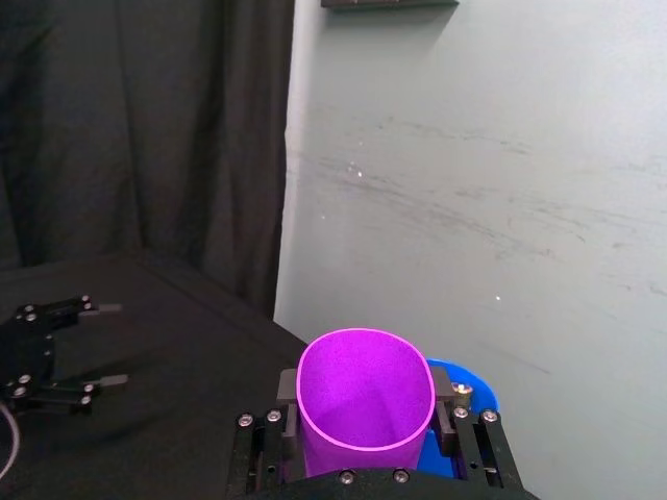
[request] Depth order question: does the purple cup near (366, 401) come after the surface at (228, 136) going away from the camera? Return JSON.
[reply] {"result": false}
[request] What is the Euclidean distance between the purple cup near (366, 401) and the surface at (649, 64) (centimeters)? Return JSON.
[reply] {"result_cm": 56.5}
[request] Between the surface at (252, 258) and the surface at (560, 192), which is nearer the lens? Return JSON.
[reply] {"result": "surface at (560, 192)"}
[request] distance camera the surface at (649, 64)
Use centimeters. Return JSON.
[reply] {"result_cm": 49.0}
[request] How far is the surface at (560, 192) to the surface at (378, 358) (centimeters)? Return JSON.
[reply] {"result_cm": 53.2}
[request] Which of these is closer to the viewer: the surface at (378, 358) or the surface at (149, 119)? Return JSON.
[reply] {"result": "surface at (378, 358)"}
